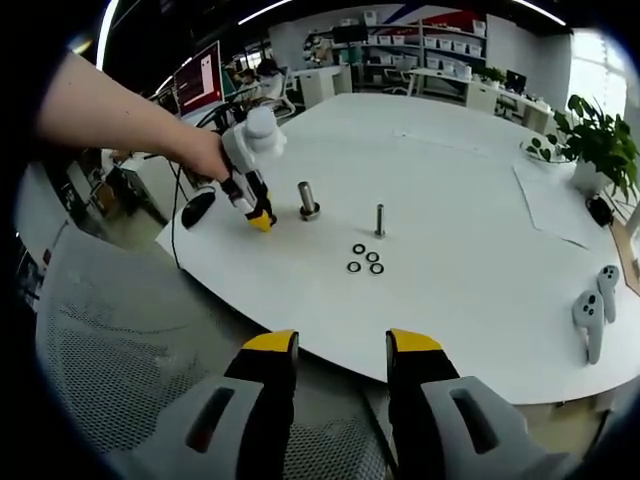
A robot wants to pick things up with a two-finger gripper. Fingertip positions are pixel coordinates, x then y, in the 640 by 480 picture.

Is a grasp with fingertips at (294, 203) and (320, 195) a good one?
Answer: Yes

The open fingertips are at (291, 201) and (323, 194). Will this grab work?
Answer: Yes

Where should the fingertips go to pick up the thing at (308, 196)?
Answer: [[291, 204], [323, 195]]

